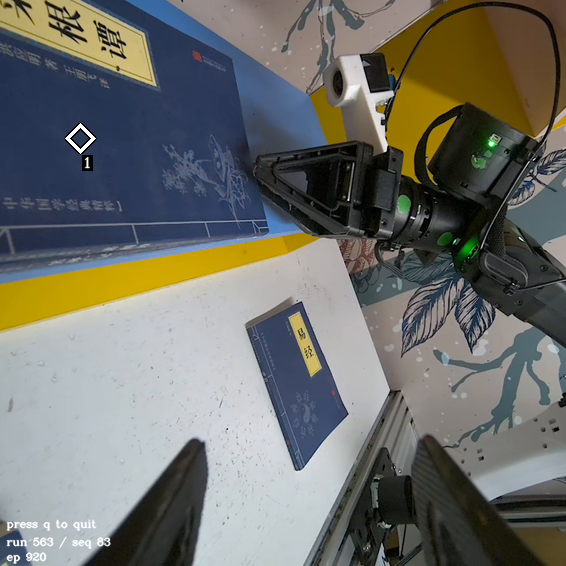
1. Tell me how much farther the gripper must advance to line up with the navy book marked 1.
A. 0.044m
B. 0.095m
B
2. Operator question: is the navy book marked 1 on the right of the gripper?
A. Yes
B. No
B
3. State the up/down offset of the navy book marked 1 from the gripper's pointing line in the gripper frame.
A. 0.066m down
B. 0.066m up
B
